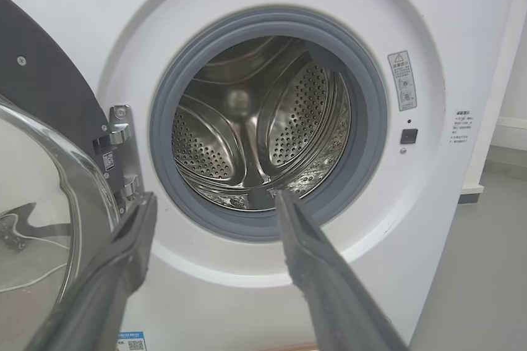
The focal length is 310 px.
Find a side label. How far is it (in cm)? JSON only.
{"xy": [399, 58], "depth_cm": 40.4}
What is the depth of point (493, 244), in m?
0.96
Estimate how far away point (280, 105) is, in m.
0.80
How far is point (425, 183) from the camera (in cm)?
46.2
